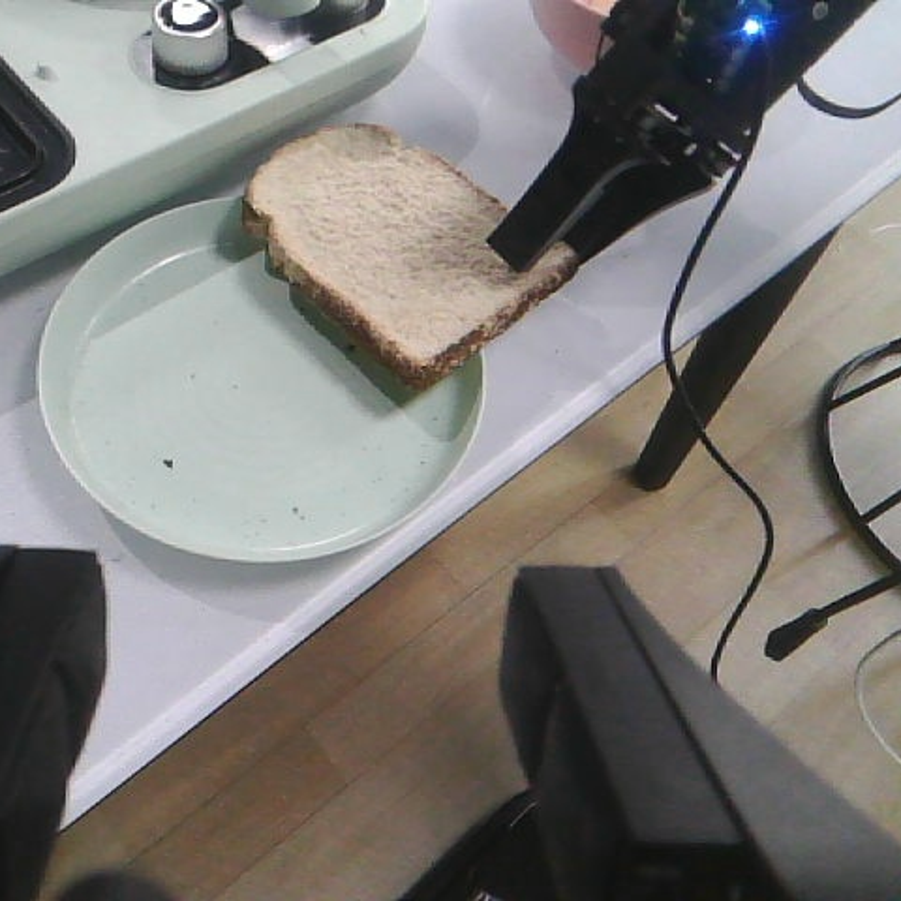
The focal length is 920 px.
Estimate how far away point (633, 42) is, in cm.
34.0
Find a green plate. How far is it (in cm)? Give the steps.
Pixel: (216, 413)
Edges: (69, 287), (412, 513)
Apparent size = sqrt((412 - 69)^2 + (513 - 287)^2) = 411 px
Physical size: about 17.6 cm
Depth = focal length * physical size / apparent size = 920 * 17.6 / 411 = 39.4 cm
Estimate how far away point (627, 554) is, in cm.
124.7
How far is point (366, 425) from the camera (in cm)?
39.4
